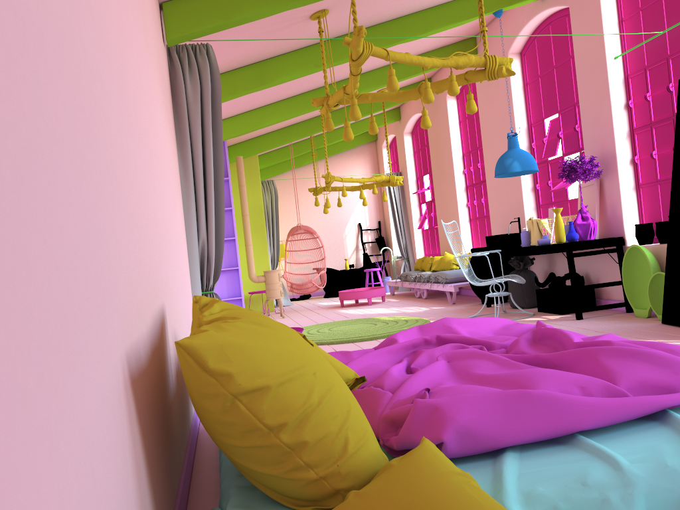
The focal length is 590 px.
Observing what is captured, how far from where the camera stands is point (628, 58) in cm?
628

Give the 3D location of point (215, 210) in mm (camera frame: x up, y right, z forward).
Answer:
(420, -1012, 4786)

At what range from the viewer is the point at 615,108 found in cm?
631

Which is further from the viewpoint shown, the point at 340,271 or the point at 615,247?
the point at 340,271

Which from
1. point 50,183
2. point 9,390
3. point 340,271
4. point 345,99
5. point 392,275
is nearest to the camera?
point 9,390

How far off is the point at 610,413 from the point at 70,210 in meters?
1.76

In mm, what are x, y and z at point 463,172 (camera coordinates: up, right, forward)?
(1614, 2221, 10620)

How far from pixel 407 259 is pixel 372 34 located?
7.27 meters

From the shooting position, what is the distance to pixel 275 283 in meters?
9.99

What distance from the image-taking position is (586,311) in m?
6.16

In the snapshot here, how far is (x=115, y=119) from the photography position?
169 cm

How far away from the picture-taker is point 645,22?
599 cm

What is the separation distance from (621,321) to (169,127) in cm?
453

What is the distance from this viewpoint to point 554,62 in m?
7.59

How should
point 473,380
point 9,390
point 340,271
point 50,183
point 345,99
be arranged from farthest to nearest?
1. point 340,271
2. point 345,99
3. point 473,380
4. point 50,183
5. point 9,390

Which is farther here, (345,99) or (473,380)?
(345,99)

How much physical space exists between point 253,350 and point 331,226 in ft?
44.4

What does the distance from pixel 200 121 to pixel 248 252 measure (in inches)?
214

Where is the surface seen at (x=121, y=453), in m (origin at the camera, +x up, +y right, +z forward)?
(-0.41, -0.47, 1.26)

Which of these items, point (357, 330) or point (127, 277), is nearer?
point (127, 277)

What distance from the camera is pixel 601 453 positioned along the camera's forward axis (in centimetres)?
181

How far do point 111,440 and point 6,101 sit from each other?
2.29 ft

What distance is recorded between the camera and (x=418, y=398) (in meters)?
2.06
